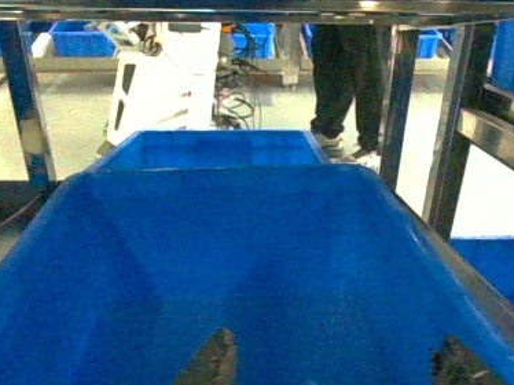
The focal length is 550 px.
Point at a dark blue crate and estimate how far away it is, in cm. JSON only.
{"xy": [186, 149], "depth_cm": 105.9}
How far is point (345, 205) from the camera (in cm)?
62.9
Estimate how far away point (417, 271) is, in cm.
42.6
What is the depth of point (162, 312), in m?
0.64
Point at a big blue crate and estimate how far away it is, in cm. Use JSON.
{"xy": [338, 301], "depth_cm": 65.6}
